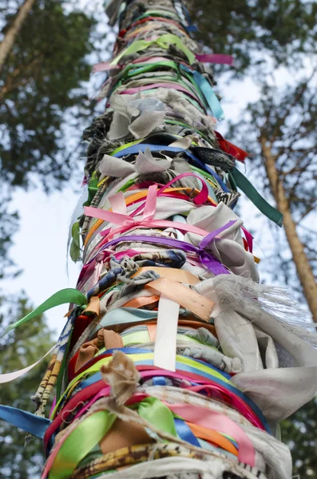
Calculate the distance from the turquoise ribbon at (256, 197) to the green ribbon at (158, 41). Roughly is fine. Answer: 56 centimetres
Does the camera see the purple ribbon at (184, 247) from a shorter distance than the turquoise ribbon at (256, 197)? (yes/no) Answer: yes
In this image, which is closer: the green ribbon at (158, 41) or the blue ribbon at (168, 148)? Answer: the blue ribbon
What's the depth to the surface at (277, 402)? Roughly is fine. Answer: 122 centimetres
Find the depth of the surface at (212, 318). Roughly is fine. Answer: 127 centimetres
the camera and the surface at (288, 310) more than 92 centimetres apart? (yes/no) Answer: yes
